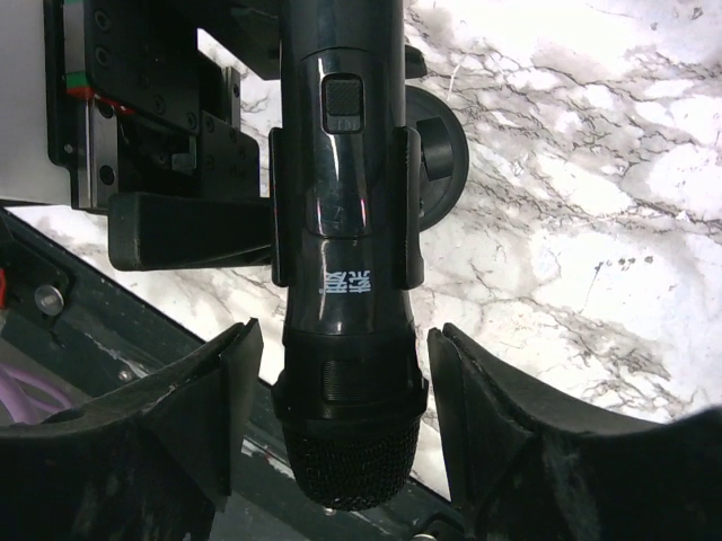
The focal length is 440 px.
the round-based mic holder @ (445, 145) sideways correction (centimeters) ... right by 4.3
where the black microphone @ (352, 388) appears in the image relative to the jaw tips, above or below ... below
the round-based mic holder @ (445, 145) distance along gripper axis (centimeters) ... 9.2
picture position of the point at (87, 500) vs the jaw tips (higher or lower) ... lower
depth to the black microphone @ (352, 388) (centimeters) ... 12.0
